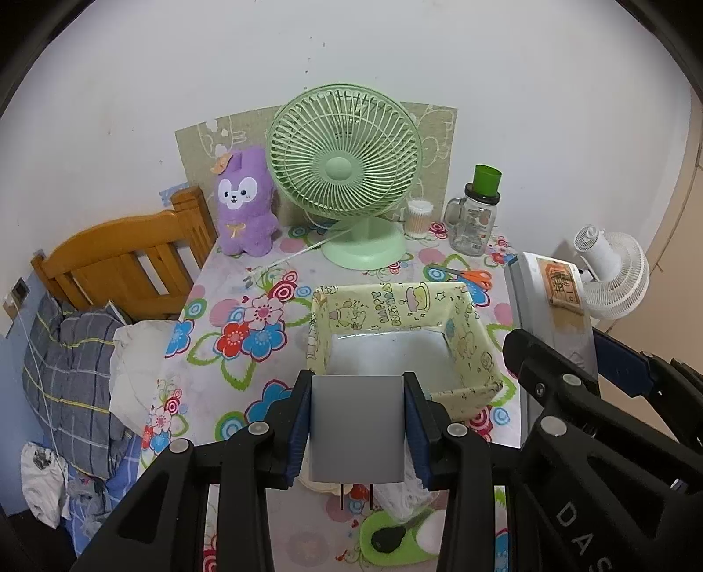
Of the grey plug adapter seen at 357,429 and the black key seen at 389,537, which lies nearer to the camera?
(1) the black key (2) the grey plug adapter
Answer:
(2) the grey plug adapter
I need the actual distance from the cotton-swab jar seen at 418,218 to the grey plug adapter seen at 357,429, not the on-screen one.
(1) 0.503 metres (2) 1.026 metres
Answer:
(1) 0.503 metres
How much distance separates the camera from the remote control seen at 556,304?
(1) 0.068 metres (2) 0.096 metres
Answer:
(2) 0.096 metres
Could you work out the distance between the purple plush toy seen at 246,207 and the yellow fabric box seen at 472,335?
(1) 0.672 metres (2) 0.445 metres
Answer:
(2) 0.445 metres
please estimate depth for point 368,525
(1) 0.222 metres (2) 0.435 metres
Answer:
(1) 0.222 metres
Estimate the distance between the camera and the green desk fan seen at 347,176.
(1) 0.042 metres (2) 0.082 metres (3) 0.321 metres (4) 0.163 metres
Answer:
(3) 0.321 metres
